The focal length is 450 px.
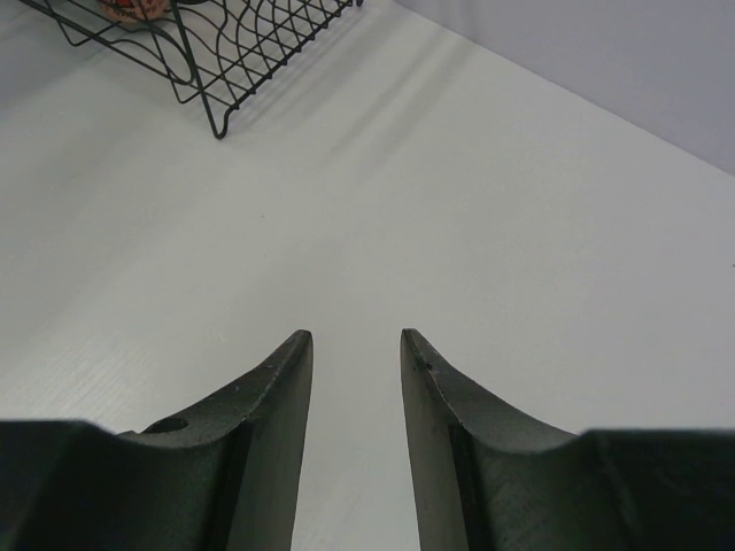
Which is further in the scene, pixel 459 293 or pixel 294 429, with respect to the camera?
pixel 459 293

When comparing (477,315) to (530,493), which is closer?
(530,493)

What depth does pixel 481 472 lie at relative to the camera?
0.178 ft

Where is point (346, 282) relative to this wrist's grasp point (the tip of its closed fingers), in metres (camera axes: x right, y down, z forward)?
(-0.014, -0.017, 0.225)

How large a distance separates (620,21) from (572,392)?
14.19 inches

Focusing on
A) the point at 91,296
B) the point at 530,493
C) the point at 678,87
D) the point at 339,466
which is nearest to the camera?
the point at 530,493

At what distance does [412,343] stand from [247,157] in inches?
13.69

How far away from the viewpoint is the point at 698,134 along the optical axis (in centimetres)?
46.5

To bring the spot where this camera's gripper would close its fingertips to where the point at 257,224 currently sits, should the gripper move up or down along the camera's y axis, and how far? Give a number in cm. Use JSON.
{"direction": "up", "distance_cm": 6.8}

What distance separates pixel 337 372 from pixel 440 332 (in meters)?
0.089

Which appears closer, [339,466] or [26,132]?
[339,466]

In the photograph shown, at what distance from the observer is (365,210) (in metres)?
0.411

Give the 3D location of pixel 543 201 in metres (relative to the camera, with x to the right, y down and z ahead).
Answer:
(0.173, -0.076, 0.438)

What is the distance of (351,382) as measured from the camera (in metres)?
0.336

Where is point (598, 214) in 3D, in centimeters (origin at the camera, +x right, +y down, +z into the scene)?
(22.7, -6.4, 43.7)

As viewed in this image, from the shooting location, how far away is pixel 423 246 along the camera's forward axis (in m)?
0.399

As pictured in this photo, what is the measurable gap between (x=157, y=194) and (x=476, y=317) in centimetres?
29.7

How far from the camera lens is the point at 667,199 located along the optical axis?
45.5 cm

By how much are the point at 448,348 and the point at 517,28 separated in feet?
1.228

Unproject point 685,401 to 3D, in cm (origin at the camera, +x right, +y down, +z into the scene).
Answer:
(25.4, 9.7, 35.5)

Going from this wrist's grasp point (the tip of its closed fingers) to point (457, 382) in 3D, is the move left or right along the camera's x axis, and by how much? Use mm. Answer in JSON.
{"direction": "right", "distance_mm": 24}

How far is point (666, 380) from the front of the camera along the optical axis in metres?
0.361

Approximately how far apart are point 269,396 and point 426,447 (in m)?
0.035

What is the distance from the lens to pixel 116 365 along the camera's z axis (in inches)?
12.75

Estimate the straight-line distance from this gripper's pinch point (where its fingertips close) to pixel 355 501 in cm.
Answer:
19.6

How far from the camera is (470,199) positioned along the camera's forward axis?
43.0cm

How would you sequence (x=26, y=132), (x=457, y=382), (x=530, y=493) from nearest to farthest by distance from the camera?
(x=530, y=493), (x=457, y=382), (x=26, y=132)
